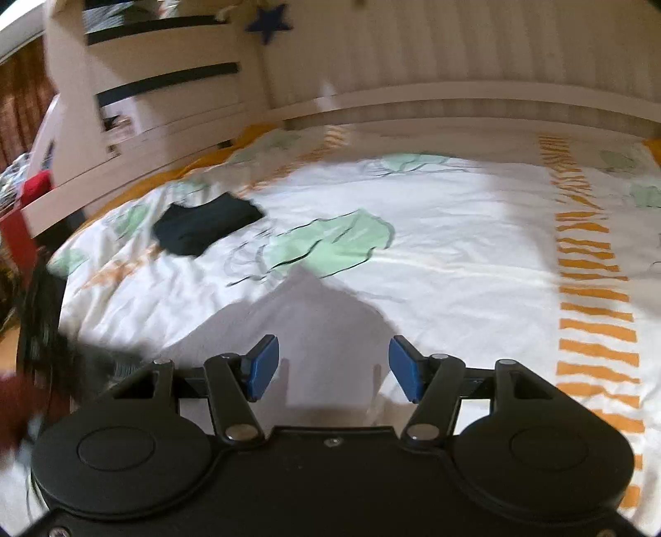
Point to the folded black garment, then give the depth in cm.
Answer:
[206, 225], 62.7 cm

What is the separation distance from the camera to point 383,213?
59.1 cm

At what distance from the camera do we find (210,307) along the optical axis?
16.25 inches

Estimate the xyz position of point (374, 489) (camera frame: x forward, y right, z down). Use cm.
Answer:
(4.3, 0.6, 3.6)

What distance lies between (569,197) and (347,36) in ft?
3.499

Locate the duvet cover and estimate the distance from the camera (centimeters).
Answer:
(454, 256), 41.2 centimeters

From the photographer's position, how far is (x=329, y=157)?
104.1 centimetres

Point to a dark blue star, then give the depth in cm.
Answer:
(269, 20), 106.9 cm

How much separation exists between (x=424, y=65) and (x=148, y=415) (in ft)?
4.097

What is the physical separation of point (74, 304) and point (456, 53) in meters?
1.321

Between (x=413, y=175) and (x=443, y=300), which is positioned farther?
(x=413, y=175)

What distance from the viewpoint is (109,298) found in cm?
49.3

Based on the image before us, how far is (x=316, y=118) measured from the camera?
4.204 ft

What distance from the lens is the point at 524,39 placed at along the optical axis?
0.677 meters

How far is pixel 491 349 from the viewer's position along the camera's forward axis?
268mm

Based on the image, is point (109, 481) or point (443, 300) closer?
point (109, 481)

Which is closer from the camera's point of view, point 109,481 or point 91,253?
point 109,481

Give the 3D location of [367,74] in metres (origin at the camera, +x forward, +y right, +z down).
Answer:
(1.070, 0.123, -0.803)

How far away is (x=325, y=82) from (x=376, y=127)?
1.101ft

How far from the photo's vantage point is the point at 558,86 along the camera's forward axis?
68.0 cm

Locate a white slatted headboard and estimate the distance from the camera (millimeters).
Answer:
[454, 62], 869 millimeters
